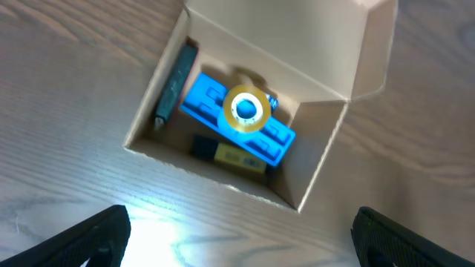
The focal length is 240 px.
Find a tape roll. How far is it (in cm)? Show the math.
Location: (246, 95)
Opposite edges: (223, 109), (270, 109)
Apparent span = 270 − 223 = 47 px
Physical span ≈ 5.5 cm
Depth = focal length × physical span ÷ apparent span = 240 × 5.5 ÷ 47 = 28.1 cm
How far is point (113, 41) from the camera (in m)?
0.284
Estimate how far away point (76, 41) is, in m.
0.275
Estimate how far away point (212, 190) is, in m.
0.337
